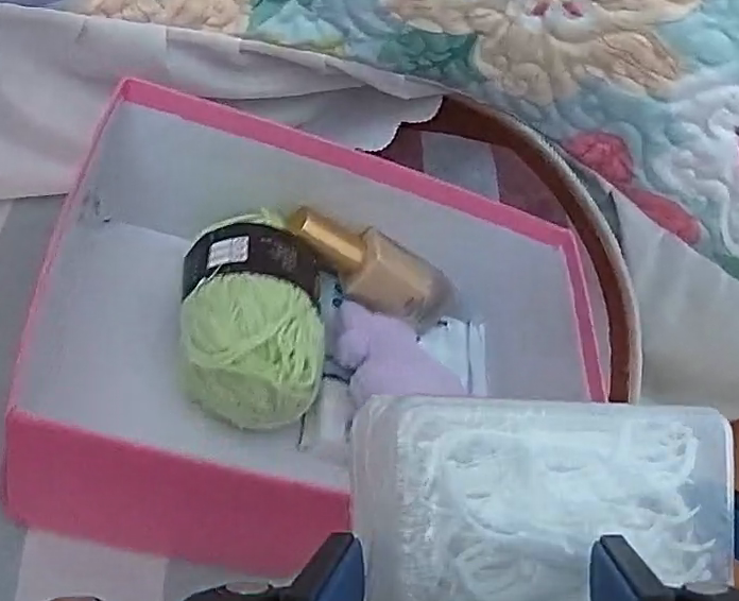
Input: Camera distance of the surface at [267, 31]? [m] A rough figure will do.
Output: Around 0.44 m.
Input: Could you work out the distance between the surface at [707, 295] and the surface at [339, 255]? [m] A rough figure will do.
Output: Around 0.24 m.
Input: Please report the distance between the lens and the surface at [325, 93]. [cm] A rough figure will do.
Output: Around 50 cm.
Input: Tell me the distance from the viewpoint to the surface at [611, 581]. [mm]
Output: Around 117 mm.
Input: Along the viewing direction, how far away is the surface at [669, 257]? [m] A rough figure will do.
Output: Around 0.48 m.
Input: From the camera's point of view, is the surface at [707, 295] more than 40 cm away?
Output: Yes.
